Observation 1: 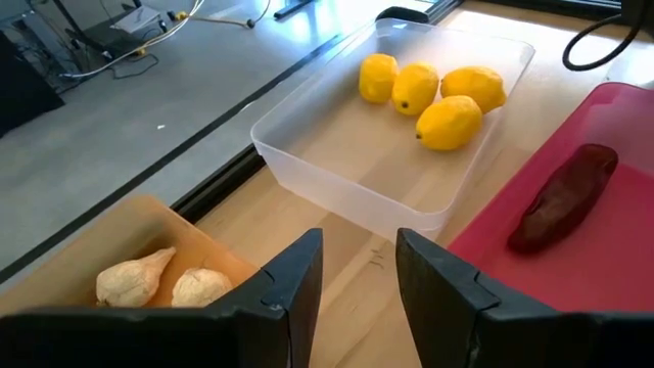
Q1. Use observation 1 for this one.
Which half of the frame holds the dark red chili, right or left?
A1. right

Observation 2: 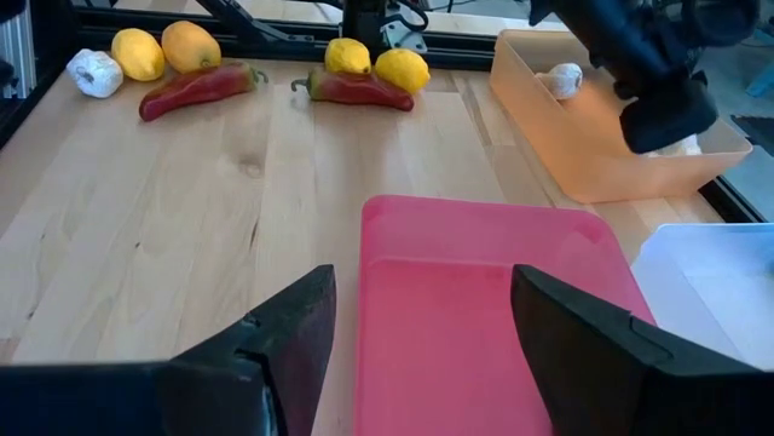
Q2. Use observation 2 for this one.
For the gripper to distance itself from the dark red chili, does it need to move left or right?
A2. right

